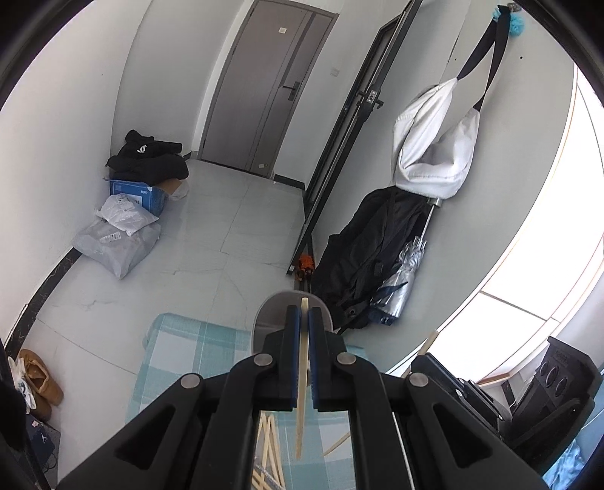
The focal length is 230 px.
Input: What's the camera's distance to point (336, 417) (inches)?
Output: 13.7 in
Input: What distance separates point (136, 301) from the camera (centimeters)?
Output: 77.8 cm
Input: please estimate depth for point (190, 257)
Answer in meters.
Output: 1.109 m
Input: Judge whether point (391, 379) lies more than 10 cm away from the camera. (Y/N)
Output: N
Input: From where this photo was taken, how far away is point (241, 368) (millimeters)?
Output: 73 mm
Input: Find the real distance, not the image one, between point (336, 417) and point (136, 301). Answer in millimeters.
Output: 868 mm
